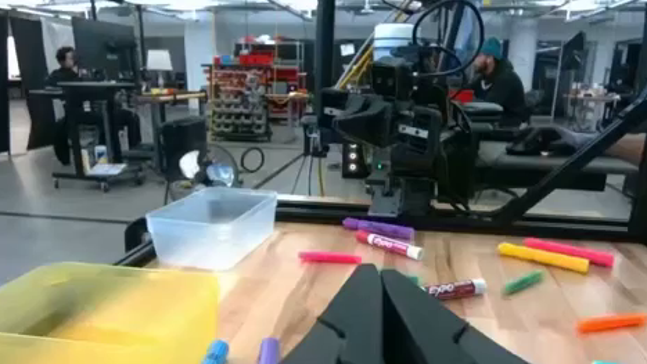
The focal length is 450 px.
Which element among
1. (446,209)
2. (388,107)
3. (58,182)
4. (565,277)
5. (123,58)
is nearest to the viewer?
(565,277)

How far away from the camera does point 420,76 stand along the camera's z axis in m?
0.561

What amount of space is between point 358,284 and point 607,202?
0.697 m

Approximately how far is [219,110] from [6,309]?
3763mm

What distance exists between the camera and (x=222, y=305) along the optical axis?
420mm

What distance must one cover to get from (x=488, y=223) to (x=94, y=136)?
3.694 metres

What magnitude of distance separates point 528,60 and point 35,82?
396.3cm

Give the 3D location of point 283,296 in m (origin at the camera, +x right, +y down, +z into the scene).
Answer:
(-0.038, 0.111, 0.429)

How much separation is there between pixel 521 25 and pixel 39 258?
3.684 m

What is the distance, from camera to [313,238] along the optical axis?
0.550 m

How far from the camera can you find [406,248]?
0.504m

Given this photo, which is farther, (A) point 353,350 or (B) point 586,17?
(B) point 586,17

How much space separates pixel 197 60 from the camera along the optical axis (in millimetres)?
4261

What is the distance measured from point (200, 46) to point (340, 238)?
4.088 metres

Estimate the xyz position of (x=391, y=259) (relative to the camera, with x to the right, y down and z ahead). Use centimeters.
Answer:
(7.6, 8.7, 49.3)

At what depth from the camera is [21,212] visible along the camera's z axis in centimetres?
279.2

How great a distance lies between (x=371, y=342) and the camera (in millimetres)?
67

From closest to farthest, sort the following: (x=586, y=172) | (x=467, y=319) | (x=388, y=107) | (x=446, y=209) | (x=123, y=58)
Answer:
(x=467, y=319), (x=388, y=107), (x=446, y=209), (x=586, y=172), (x=123, y=58)

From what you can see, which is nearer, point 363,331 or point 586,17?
point 363,331

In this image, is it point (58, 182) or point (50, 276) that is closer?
point (50, 276)

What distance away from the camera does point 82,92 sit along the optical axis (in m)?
3.465

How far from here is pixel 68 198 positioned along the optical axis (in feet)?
9.883

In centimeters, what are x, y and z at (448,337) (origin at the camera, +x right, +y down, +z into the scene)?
(2.0, 2.4, 6.9)
